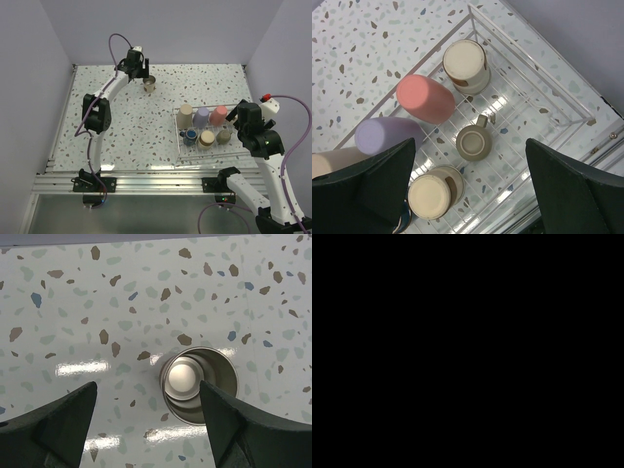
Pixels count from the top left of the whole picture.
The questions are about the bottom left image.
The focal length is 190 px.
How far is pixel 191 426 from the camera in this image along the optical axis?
10.51 inches

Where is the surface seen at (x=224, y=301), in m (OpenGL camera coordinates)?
(0.096, 0.075, -0.280)

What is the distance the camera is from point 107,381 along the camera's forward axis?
259 mm

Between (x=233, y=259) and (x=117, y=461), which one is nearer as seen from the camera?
(x=117, y=461)

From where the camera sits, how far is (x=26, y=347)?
251 millimetres

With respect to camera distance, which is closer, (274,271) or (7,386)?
(7,386)

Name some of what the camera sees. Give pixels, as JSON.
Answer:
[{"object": "lone steel cup", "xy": [197, 381]}]

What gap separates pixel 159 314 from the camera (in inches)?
10.62

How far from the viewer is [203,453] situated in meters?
0.267

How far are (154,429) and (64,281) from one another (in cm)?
23.9

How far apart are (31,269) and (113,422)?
237 mm

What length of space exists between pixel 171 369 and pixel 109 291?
0.140 metres

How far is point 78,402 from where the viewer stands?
11.3 cm

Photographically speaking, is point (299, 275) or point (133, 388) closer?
point (133, 388)

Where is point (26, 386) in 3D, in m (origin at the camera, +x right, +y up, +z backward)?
(-0.175, -0.045, -0.249)

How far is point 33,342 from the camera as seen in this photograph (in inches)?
9.92

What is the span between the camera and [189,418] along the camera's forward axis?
20.0cm

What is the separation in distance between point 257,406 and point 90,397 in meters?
0.246
